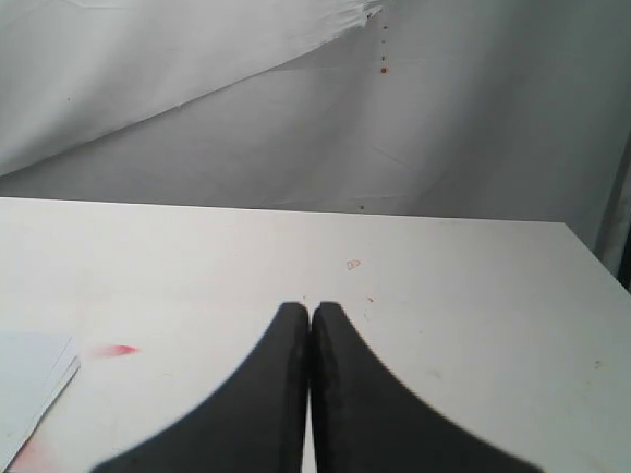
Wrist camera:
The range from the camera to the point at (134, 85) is 86.9 cm.
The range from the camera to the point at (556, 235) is 66.7 cm.
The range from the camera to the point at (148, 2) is 81.1 cm.
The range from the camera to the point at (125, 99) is 88.0 cm.
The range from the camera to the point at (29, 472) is 32.9 cm.
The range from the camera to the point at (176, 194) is 97.1 cm.
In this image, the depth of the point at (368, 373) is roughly 8.6 cm.
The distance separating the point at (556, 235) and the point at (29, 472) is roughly 59.4 cm.
